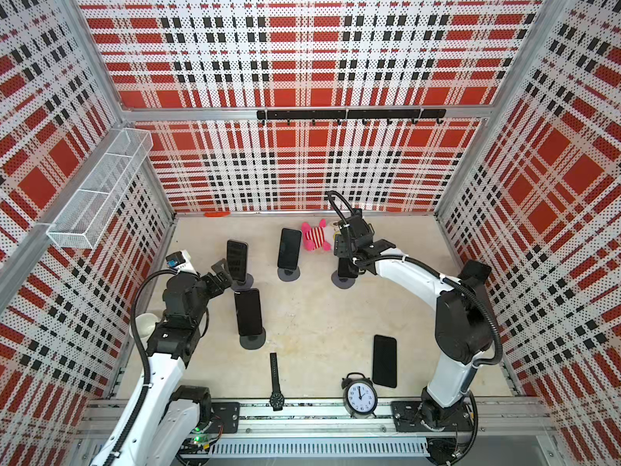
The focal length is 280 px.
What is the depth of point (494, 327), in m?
0.435
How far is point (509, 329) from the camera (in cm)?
88.6
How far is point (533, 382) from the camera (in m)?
0.803
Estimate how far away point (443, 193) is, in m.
1.192
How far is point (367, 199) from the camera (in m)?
1.259
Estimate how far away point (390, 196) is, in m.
1.231
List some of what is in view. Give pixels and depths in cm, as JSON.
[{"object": "black phone", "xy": [384, 373], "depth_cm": 81.4}, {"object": "grey phone stand", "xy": [247, 341], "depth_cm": 88.3}, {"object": "black phone", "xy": [290, 242], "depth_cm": 94.6}, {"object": "grey phone stand", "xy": [285, 274], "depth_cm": 103.8}, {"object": "grey phone stand", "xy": [248, 284], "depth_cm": 101.3}, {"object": "grey phone stand", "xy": [343, 282], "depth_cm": 101.8}]
